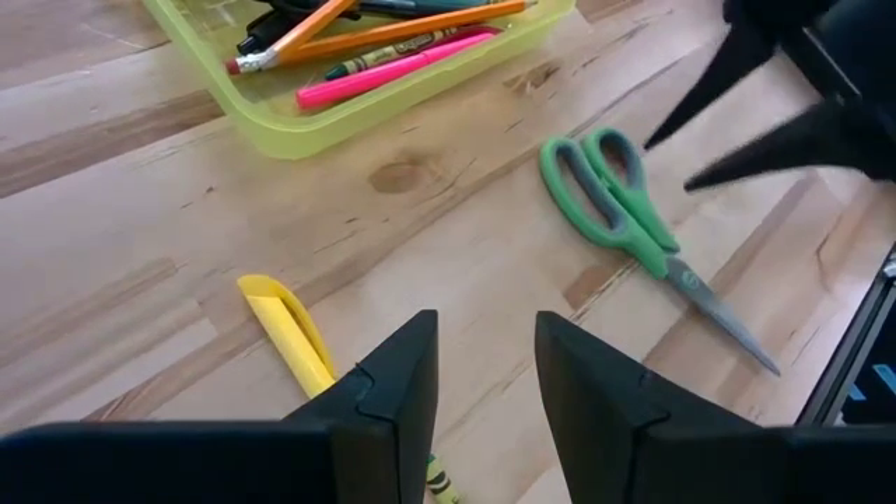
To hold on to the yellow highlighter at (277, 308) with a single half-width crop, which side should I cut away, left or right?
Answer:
right
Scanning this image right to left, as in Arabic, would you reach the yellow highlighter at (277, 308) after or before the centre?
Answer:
after
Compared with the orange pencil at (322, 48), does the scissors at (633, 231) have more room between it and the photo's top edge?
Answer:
yes
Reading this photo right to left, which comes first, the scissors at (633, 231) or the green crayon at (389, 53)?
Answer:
the scissors
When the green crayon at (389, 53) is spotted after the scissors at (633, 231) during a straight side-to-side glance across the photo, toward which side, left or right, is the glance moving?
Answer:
left
